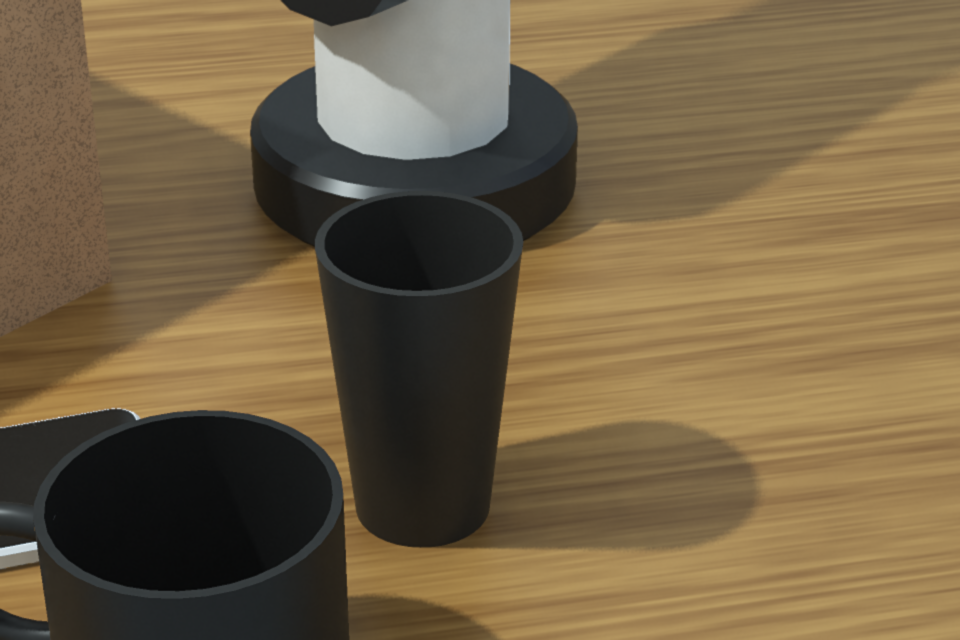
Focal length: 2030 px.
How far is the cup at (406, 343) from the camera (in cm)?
67.1
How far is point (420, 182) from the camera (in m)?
0.813
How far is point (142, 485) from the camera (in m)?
0.614
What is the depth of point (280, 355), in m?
0.770
